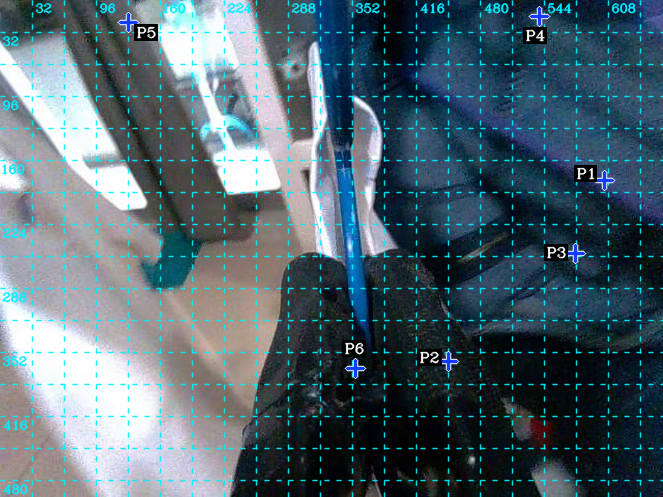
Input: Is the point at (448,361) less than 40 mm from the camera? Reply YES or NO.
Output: NO
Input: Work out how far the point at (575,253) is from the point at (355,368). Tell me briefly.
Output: About 183 mm apart.
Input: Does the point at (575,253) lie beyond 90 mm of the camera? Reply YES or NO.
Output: YES
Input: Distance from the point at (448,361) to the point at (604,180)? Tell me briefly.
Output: About 163 mm apart.
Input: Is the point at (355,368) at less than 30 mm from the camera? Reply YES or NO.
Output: NO
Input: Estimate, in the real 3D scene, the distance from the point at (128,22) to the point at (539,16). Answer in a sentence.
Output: They're about 1062 mm apart.
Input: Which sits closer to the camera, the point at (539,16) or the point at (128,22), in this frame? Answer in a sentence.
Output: The point at (539,16) sits closer.
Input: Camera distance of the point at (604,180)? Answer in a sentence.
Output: It's 180 mm away.
